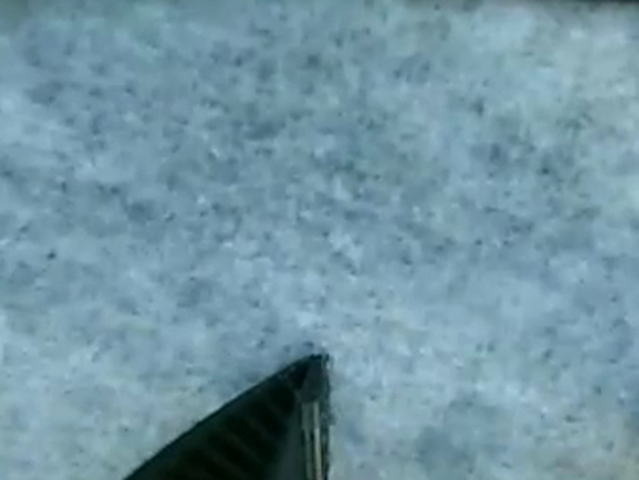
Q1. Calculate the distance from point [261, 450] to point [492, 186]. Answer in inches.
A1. Around 1.7 inches.

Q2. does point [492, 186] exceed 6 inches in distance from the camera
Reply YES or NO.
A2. NO.

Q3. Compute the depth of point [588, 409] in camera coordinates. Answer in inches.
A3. Looks like 4.5 inches.

